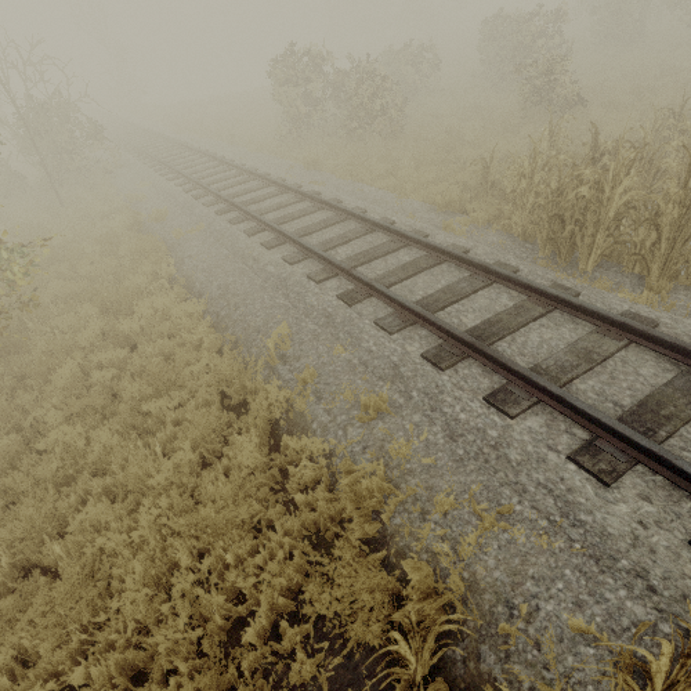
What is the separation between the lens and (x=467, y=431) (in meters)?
4.75

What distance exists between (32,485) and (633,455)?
659 centimetres

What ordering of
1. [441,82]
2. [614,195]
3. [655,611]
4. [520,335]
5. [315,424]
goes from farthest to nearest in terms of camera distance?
[441,82] > [614,195] > [520,335] > [315,424] > [655,611]

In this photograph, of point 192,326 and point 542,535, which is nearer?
point 542,535

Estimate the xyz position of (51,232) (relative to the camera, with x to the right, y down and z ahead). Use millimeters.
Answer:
(-8814, -3371, 12852)

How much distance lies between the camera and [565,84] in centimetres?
1571

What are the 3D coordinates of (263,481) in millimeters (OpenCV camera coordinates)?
(-957, 1565, 4998)

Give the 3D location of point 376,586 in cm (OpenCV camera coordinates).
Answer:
(27, 215, 391)

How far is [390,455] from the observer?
473 centimetres

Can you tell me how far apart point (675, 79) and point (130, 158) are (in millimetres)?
21732

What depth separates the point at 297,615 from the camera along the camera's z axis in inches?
159

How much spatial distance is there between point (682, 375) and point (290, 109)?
16.8 m

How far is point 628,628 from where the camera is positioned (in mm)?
3231

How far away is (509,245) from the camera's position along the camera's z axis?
8.19 meters

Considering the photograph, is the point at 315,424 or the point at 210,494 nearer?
the point at 210,494

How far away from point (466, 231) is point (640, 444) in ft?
19.0

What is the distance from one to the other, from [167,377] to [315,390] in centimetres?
242

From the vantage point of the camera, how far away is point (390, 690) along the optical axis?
11.6 feet

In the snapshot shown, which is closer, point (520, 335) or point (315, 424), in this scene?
point (315, 424)

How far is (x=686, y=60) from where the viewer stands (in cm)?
1863

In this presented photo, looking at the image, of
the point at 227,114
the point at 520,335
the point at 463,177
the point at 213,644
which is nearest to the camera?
the point at 213,644

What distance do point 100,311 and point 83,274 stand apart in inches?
88.7

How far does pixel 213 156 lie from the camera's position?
53.2 ft
